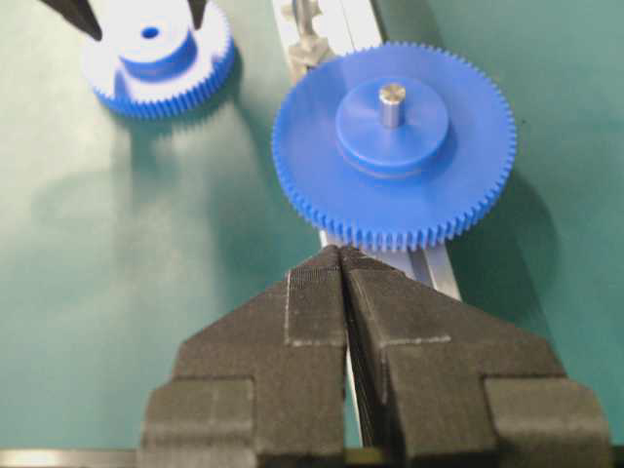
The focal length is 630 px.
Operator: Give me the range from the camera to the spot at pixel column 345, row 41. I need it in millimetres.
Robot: 396 mm
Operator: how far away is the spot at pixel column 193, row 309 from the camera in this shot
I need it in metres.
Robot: 0.339 m
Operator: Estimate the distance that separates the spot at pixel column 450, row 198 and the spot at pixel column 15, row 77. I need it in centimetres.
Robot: 31.6 cm
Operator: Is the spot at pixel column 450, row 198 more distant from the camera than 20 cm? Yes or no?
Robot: Yes
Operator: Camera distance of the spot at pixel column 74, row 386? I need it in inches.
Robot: 12.8 in
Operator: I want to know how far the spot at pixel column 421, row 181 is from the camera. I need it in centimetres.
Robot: 30.6 cm
